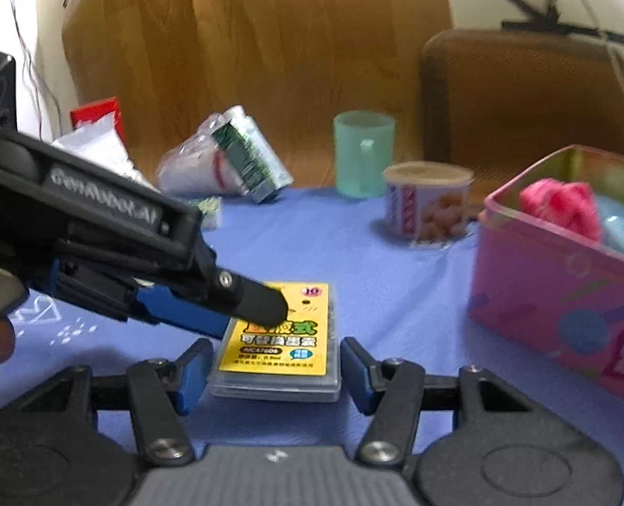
Input: Which one is deeper in the image, the teal cup at (362,153) or the plastic bag at (191,172)?
Output: the plastic bag
Input: how far away is the pink tin at (571,278) from the camera in this shot
In inches, please.
Output: about 5.3 inches
Input: How far from the camera would you say the brown chair at (523,91) is (inches)?
Output: about 15.4 inches
Input: In this image, which is closer: the green carton at (252,153) or point (299,278)?
Output: point (299,278)
Input: At what distance from the camera does the can at (428,203) appear (inches)?
Output: about 11.3 inches
Input: Tell me the distance between the camera and the case at (279,340). In inches, please.
Output: about 5.5 inches
Input: closer to camera: point (268,395) or point (358,338)?
Output: point (268,395)
Input: Point (299,278) and point (362,26): distance (inches)?
Output: about 16.0 inches
